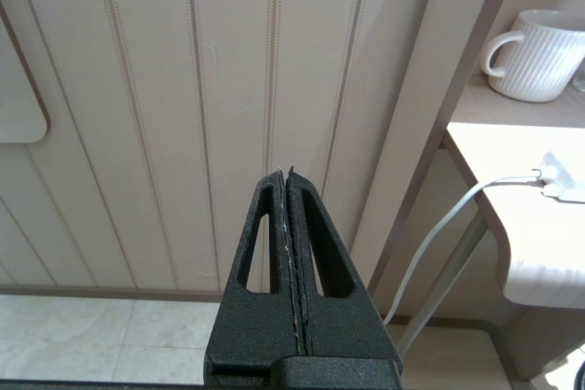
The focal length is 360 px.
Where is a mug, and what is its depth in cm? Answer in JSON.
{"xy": [538, 53], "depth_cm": 42.7}
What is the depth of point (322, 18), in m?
0.507
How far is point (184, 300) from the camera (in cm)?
96.8
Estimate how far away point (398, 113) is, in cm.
54.7
